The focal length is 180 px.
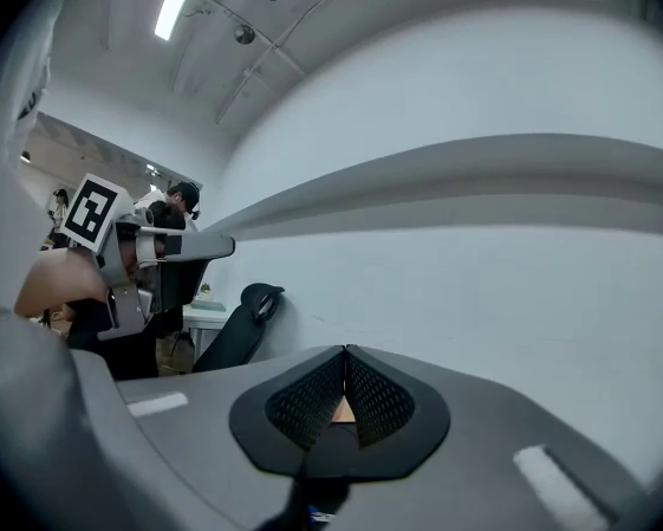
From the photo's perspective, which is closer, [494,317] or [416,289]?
[494,317]

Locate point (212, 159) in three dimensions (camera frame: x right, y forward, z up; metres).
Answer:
(-1.755, 2.117, 1.513)

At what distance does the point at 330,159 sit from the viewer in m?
0.596

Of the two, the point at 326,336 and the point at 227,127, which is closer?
the point at 326,336

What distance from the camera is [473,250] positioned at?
1.311 ft

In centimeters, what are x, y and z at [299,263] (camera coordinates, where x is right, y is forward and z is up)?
(-14.9, 83.1, 1.1)

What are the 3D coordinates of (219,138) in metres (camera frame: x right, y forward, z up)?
(-1.718, 2.117, 1.863)

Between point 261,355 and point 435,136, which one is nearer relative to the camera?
point 435,136

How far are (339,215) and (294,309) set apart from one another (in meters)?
0.453

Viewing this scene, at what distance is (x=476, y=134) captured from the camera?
11.00 inches

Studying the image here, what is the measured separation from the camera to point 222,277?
4.862 ft

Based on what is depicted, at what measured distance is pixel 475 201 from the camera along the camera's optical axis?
410 millimetres

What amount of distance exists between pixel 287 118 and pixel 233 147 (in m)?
1.872

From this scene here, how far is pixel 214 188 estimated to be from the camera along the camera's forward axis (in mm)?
2199

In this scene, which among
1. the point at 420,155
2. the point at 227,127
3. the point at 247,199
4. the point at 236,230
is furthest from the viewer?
the point at 227,127

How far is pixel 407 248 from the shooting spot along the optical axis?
525 mm

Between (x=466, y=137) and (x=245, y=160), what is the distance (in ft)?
5.812

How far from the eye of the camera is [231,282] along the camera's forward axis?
132.9cm

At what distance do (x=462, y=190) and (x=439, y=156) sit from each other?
5.61 inches

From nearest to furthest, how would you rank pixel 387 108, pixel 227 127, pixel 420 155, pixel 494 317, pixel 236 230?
pixel 494 317 < pixel 420 155 < pixel 387 108 < pixel 236 230 < pixel 227 127

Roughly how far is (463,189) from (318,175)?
0.495 m

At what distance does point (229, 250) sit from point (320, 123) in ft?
2.819

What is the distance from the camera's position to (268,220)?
3.724 feet
